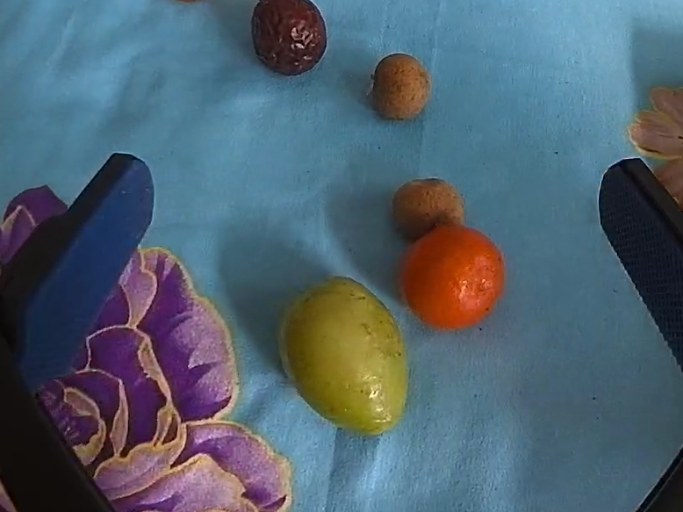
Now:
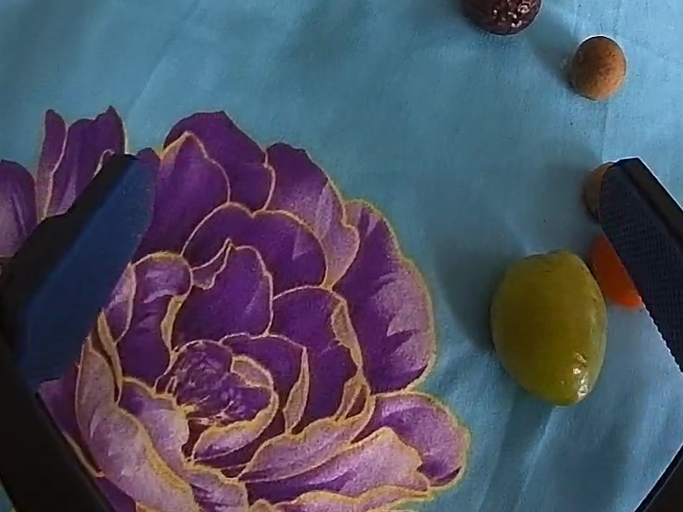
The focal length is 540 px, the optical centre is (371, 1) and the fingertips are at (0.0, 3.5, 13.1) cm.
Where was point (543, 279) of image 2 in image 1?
[304, 309]
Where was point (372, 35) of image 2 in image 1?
[172, 99]
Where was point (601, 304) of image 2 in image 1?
[384, 329]
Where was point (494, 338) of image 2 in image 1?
[285, 369]
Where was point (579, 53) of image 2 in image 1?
[374, 76]
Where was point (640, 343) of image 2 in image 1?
[483, 367]
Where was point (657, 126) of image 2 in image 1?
[489, 131]
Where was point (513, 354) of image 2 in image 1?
[302, 383]
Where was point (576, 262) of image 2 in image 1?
[347, 288]
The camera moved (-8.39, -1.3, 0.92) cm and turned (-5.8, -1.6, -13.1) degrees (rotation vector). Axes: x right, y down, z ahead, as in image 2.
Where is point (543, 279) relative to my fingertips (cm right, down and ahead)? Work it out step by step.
Same point in image 1: (304, 309)
Lens distortion: too large to triangulate
Depth ~ 13.9 cm
Right of the camera ~ 5.1 cm
Down from the camera ~ 8.2 cm
Offset = (right, down, depth) - fingertips = (5.1, 8.2, 13.9) - (0.0, 3.5, 13.1) = (5.1, 4.7, 0.8) cm
Between the fingers? no
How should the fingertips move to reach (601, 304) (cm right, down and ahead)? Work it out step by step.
Same point in image 1: (384, 329)
Lens distortion: too large to triangulate
Depth ~ 13.6 cm
Right of the camera ~ 7.1 cm
Down from the camera ~ 9.3 cm
Offset = (right, down, depth) - fingertips = (7.1, 9.3, 13.6) - (0.0, 3.5, 13.1) = (7.1, 5.8, 0.5) cm
Between the fingers? no
